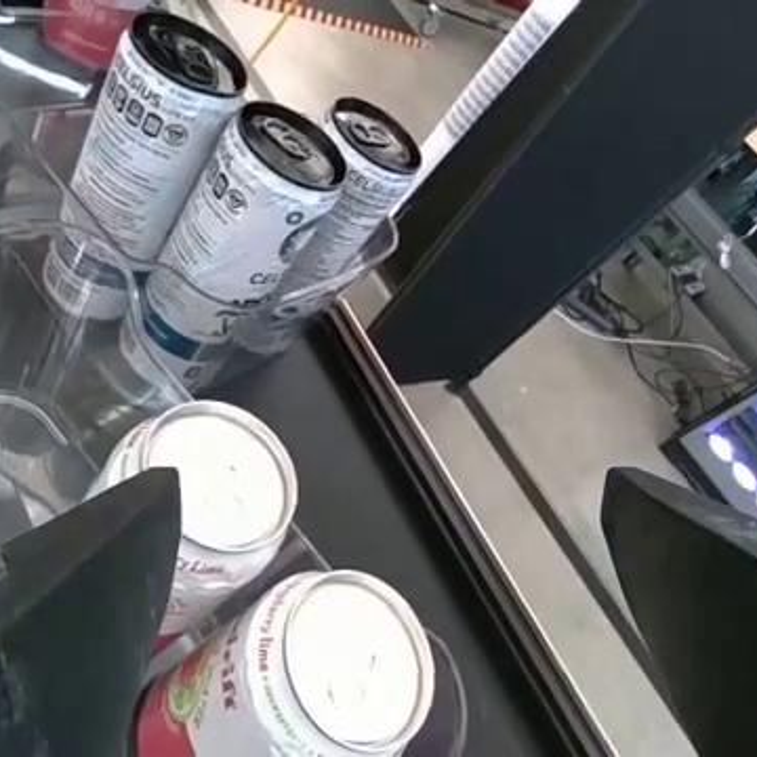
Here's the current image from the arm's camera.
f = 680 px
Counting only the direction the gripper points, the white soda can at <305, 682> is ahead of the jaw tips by 5.8 cm.
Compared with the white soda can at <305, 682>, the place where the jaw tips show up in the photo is higher.
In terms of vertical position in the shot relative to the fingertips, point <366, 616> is further down.
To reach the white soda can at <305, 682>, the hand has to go left.
